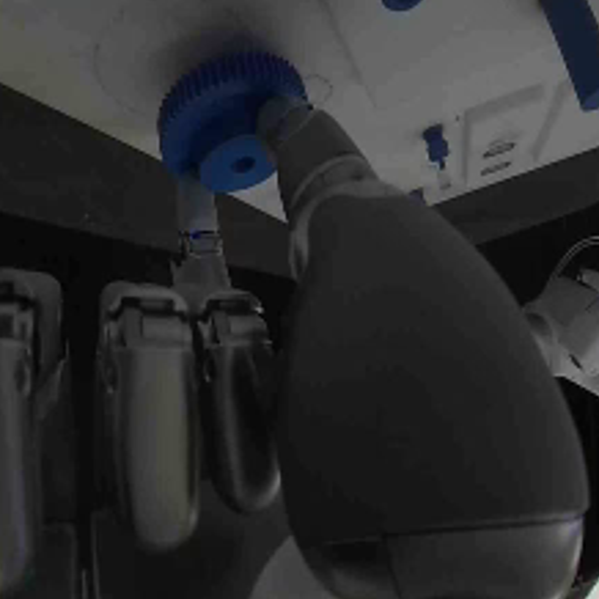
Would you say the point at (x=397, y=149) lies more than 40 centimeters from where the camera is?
Nope
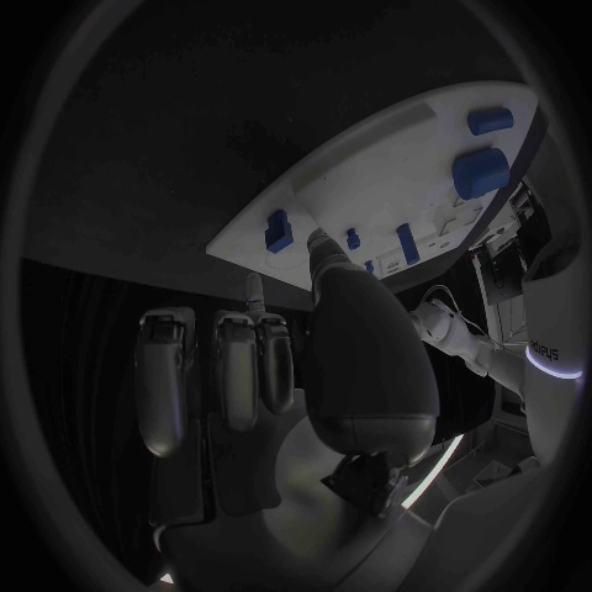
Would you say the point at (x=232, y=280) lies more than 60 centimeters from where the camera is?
Nope
